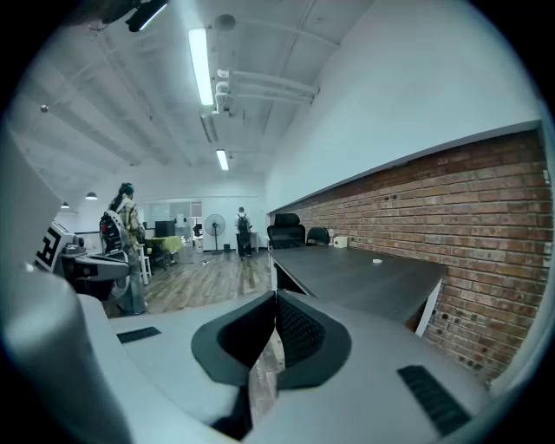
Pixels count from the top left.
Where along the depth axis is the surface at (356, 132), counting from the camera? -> 917mm
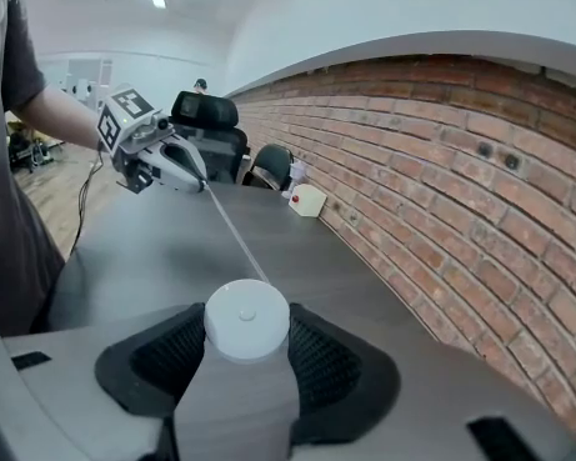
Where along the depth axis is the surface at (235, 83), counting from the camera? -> 1927mm
